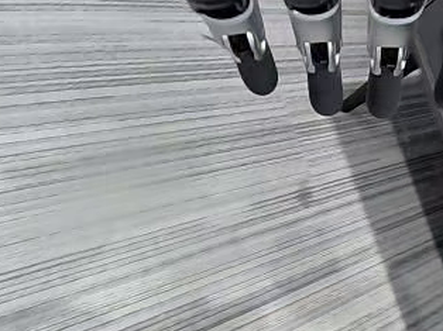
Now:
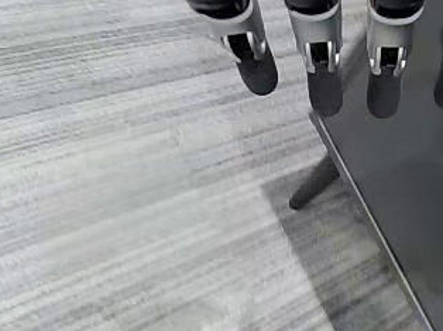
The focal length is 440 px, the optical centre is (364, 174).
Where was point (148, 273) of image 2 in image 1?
[244, 120]
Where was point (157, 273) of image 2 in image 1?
[250, 122]
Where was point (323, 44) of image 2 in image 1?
on the gripper
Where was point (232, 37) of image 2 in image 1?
on the gripper
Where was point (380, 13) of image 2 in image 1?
on the gripper
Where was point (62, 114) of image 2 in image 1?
out of view
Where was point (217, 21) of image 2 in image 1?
on the gripper
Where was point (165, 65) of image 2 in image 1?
out of view
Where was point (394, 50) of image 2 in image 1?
on the gripper
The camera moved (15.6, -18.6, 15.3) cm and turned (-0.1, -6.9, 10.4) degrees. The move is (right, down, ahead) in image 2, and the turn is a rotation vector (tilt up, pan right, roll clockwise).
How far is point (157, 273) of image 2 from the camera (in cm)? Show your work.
Same point in image 1: (250, 122)
Lens distortion: small
Without the rotation = (250, 122) rotated by (0.1, 6.9, -10.4) degrees = (297, 139)
Parallax in x = 297 − 157 = 140 px
Pixels from centre = 297 − 364 = -67 px
Depth = (focal length × move right − pixels from centre × move ahead) / parallax = (440 × 15.6 − (-67) × 15.3) / 140 = (6864 − (-1025.1)) / 140 = 7889.1 / 140 = 56.4 cm
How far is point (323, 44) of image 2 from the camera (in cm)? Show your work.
Same point in image 1: it moves with the camera, so can't triangulate
Depth ≈ 14.9 cm
